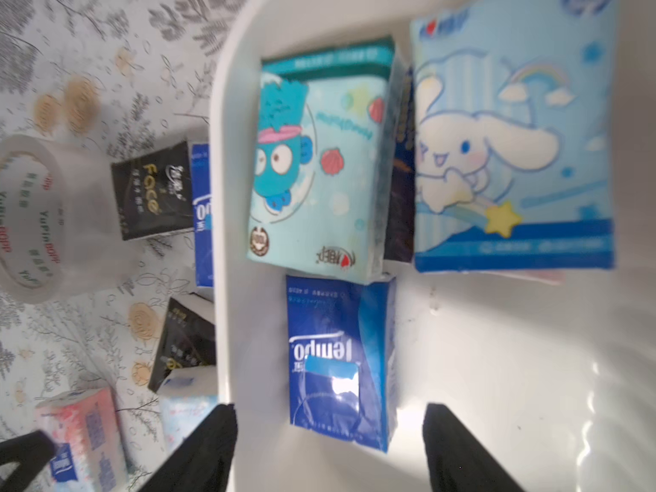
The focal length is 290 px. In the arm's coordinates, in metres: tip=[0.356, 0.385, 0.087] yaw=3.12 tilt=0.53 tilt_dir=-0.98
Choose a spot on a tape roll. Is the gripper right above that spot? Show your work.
Tape roll: at (27, 169)
Where the gripper would land: (356, 375)
Gap right in the picture: about -0.227 m
Gap up in the picture: about 0.101 m
Picture right, in the arm's axes = (cos(yaw), sin(yaw)) = (cos(3.12), sin(3.12)) = (-1.000, 0.022)
Picture up, in the arm's axes = (-sin(yaw), cos(yaw)) = (-0.022, -1.000)
Move = gap right * picture right + gap up * picture up = -0.227 * (-1.000, 0.022) + 0.101 * (-0.022, -1.000) = (0.225, -0.106) m
Target = tip + move = (0.356, 0.385) + (0.225, -0.106) = (0.581, 0.279) m
Length of the move = sqrt(0.225^2 + (-0.106)^2) = 0.249 m
Lined up (within 0.02 m)? 0.249 >= 0.02, so no
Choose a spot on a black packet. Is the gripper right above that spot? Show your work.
Black packet: at (152, 178)
Where the gripper would land: (356, 375)
Gap right in the picture: about -0.125 m
Gap up in the picture: about 0.090 m
Picture right, in the arm's axes = (cos(yaw), sin(yaw)) = (cos(3.12), sin(3.12)) = (-1.000, 0.022)
Picture up, in the arm's axes = (-sin(yaw), cos(yaw)) = (-0.022, -1.000)
Move = gap right * picture right + gap up * picture up = -0.125 * (-1.000, 0.022) + 0.090 * (-0.022, -1.000) = (0.123, -0.093) m
Target = tip + move = (0.356, 0.385) + (0.123, -0.093) = (0.479, 0.292) m
Length of the move = sqrt(0.123^2 + (-0.093)^2) = 0.154 m
Lined up (within 0.02 m)? 0.154 >= 0.02, so no
